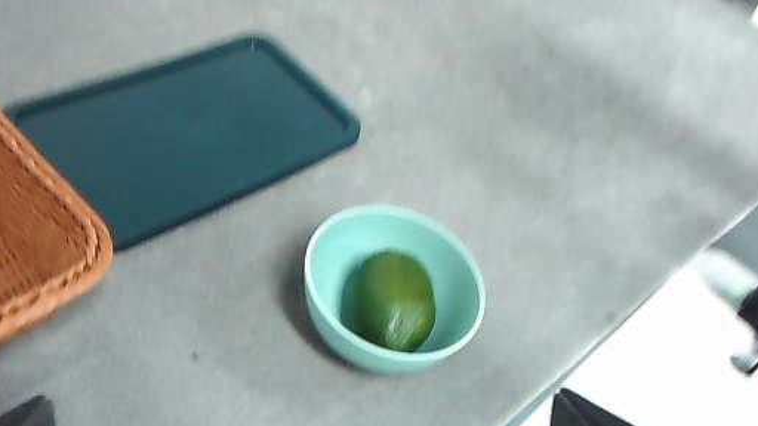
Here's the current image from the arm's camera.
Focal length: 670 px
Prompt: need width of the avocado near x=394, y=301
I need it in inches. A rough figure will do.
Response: 2 in

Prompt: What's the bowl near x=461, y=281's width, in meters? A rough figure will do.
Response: 0.12 m

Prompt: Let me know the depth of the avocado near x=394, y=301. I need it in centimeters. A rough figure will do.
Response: 44 cm

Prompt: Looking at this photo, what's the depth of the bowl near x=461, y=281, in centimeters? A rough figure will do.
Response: 46 cm

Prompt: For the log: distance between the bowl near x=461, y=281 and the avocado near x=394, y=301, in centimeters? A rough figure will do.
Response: 6 cm

